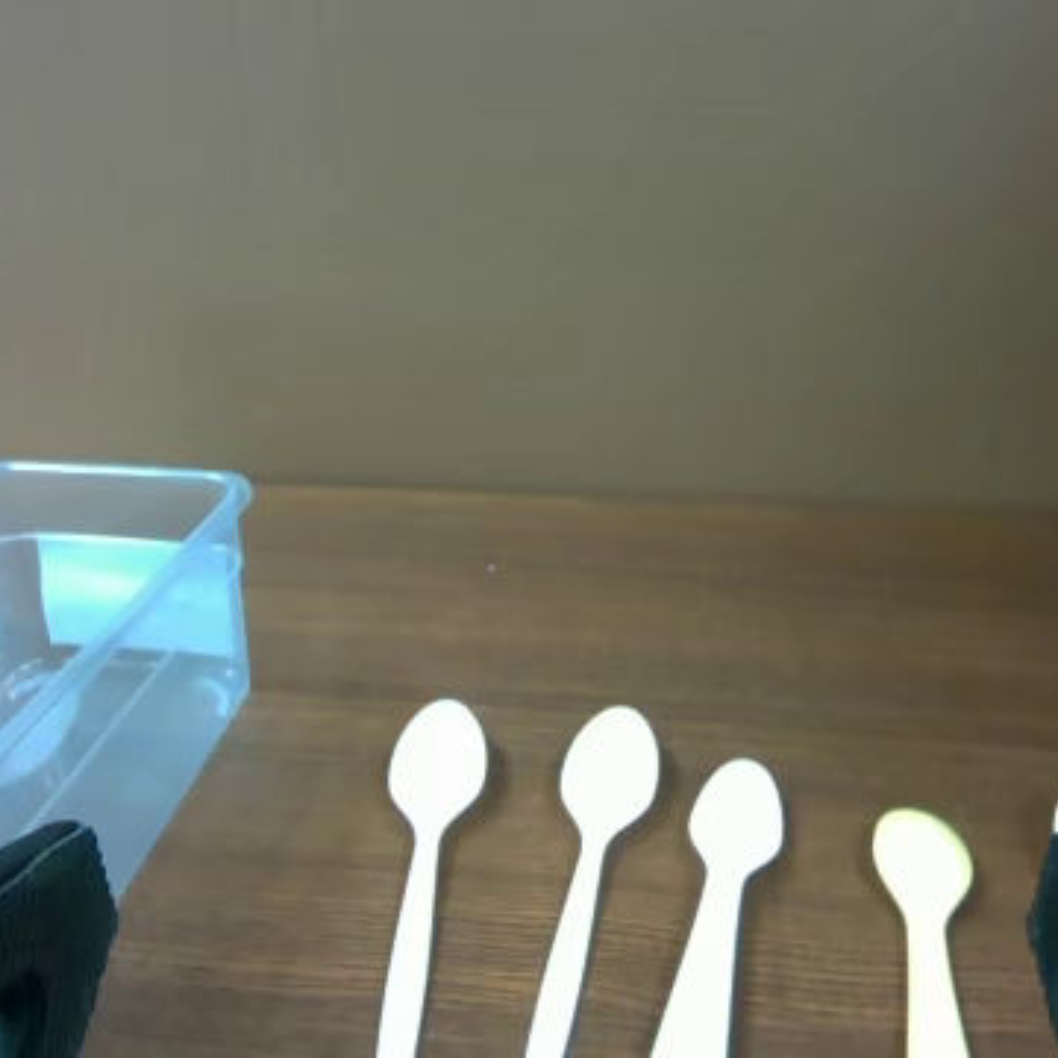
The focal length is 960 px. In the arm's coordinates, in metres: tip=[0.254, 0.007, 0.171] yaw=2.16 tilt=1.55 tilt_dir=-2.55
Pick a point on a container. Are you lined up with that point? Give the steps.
Container: at (1, 665)
Where the gripper would land, going straight down: below the image
Gap right in the image ≈ -0.263 m
Gap up in the image ≈ 0.294 m
Image right, in the arm's axes = (cos(yaw), sin(yaw)) = (cos(2.16), sin(2.16)) = (-0.556, 0.831)
Image up, in the arm's axes = (-sin(yaw), cos(yaw)) = (-0.831, -0.556)
Move = gap right · image right + gap up · image up = -0.263 · (-0.556, 0.831) + 0.294 · (-0.831, -0.556) = (-0.098, -0.382) m
New position = tip + move = (0.254, 0.007) + (-0.098, -0.382) = (0.156, -0.375) m
Length of the move = √((-0.098)² + (-0.382)²) = 0.394 m
Lined up (within 0.02 m)? 0.394 ≥ 0.02, so no
